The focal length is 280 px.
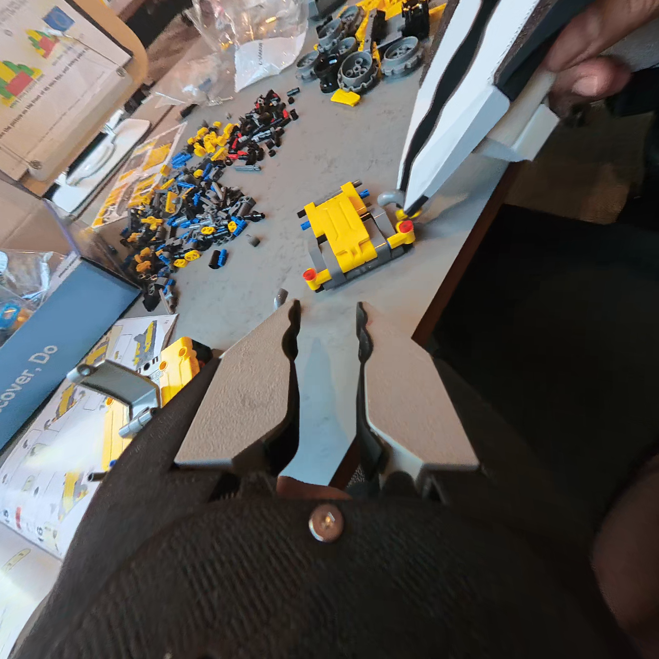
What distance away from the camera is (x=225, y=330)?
0.709 ft

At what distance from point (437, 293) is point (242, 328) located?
14.0 centimetres

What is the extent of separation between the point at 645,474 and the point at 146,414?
27.7 centimetres

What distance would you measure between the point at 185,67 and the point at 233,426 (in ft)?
1.844

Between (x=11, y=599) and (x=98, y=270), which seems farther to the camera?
(x=98, y=270)

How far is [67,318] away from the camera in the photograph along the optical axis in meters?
0.250

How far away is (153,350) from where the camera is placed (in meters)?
0.238

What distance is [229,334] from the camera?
21.3cm

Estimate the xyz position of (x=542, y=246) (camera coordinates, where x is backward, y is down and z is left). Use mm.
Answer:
(-234, -70, -180)

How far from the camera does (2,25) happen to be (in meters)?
0.366

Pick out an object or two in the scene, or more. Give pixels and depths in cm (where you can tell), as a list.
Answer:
- blue box (60, 342): 25.5 cm
- model (342, 235): 17.9 cm
- worktop (338, 142): 25.6 cm
- clear plastic bag (249, 39)

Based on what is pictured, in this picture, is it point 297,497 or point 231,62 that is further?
point 231,62

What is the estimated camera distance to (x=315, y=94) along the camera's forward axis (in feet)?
1.016

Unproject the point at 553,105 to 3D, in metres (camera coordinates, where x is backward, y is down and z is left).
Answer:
(-0.165, -0.133, -0.133)

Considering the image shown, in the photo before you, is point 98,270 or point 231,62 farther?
point 231,62

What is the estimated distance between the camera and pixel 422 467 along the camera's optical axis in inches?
2.47

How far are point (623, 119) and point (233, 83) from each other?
1184 mm

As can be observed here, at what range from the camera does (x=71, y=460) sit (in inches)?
8.20
